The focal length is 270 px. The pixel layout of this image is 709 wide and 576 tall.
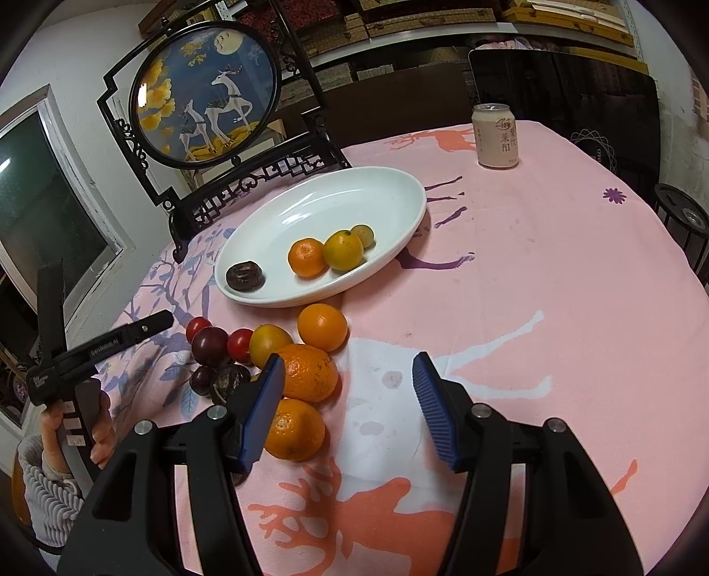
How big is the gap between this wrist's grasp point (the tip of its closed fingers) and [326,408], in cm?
6.5

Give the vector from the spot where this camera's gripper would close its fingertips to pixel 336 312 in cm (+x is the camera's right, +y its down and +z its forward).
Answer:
(-1.2, -1.9, 7.0)

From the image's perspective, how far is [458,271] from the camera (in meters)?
0.220

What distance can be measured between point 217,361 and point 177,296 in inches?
8.91

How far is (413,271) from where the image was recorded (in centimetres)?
23.8

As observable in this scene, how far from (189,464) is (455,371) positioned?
0.156 m

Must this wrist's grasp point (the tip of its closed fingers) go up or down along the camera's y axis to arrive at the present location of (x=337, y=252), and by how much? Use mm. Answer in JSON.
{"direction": "up", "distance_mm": 68}

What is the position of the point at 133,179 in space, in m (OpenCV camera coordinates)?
(-1.113, -0.561, 0.975)

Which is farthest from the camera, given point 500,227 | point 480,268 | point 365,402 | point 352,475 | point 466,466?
point 500,227

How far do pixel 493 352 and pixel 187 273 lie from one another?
0.454m

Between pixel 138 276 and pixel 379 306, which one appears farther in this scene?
pixel 138 276

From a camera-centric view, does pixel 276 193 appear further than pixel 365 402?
Yes

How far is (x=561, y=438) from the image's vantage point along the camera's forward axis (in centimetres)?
5.5

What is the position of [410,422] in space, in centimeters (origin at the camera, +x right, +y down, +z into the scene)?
(3.6, 8.1, 14.8)

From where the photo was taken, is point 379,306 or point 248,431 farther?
point 379,306

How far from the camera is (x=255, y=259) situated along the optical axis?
33.4 cm

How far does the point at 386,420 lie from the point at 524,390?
0.089m

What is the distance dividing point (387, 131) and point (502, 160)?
861mm

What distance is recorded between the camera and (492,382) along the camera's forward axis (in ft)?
0.478

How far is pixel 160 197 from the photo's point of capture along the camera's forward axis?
0.446m

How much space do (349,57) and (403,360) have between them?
1.238m

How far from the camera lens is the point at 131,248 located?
1.049m

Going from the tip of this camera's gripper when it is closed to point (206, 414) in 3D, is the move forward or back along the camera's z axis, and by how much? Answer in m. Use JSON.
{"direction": "back", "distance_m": 0.058}

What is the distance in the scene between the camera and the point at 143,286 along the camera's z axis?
45.2 centimetres

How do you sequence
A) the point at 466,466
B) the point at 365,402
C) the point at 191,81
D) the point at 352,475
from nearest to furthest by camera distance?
the point at 466,466 → the point at 352,475 → the point at 365,402 → the point at 191,81

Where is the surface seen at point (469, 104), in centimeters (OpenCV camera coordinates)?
(47.6, -74.1, 83.4)

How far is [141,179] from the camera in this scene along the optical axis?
40.7cm
